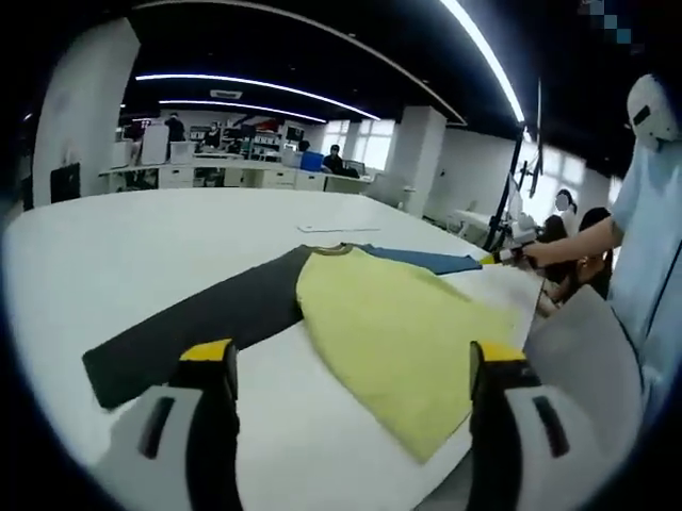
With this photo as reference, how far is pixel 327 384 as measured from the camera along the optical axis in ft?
0.658

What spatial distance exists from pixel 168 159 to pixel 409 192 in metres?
3.767

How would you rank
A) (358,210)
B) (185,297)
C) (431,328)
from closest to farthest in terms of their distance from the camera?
(185,297) < (431,328) < (358,210)

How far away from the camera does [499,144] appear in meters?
3.730

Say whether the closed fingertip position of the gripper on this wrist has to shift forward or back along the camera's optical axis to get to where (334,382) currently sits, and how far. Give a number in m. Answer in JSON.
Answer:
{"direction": "forward", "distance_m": 0.081}

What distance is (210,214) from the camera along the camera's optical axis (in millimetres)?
565

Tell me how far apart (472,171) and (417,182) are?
1.448 m

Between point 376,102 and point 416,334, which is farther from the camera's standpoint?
point 376,102

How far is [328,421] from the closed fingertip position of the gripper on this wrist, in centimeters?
11.4

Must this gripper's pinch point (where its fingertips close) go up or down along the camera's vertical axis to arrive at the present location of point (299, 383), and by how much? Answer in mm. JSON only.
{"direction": "down", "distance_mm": 86}

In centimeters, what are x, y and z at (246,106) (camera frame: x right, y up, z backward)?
(-296.2, 402.4, -490.5)

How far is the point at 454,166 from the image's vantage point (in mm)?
4629

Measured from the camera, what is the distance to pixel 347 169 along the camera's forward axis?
3.066m

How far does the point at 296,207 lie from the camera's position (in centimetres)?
82.3

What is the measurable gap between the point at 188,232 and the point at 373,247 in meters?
0.465

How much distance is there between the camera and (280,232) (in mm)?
557

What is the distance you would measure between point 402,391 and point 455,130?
578.1 centimetres

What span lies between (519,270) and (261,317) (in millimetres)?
927

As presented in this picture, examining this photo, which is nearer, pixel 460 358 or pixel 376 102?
pixel 460 358

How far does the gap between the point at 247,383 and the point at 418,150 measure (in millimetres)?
4653

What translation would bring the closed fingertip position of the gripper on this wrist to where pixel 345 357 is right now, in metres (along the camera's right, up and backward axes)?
(-0.004, -0.074, -0.113)

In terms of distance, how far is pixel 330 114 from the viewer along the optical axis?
5858 mm

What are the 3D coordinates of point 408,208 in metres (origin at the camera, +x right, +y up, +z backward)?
(1.156, 0.835, -4.403)

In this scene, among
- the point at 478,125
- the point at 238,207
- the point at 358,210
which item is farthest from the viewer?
the point at 478,125

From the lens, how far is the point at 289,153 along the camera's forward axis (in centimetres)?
276.0

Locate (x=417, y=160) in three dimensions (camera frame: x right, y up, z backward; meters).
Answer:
(1.312, 1.783, -4.118)

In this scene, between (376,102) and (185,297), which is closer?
(185,297)
